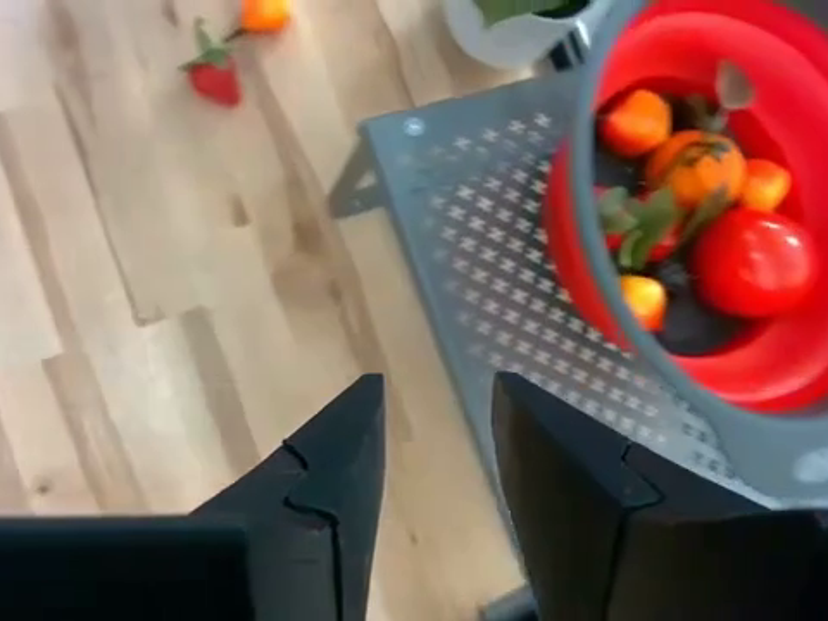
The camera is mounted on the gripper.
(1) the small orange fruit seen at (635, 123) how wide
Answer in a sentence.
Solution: The span of the small orange fruit seen at (635, 123) from edge to edge is 3.4 centimeters.
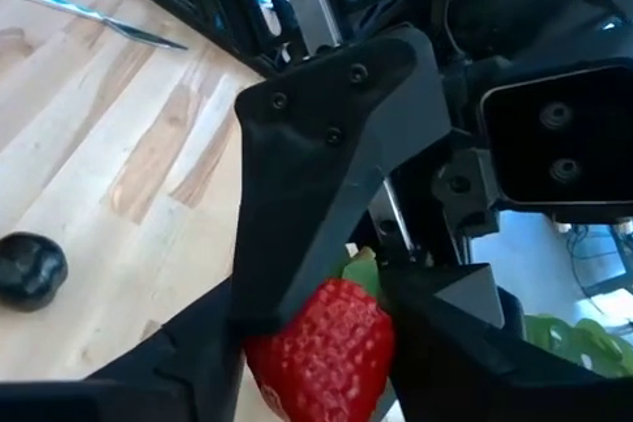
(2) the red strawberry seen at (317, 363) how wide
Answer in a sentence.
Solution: The span of the red strawberry seen at (317, 363) from edge to edge is 2.9 centimeters.
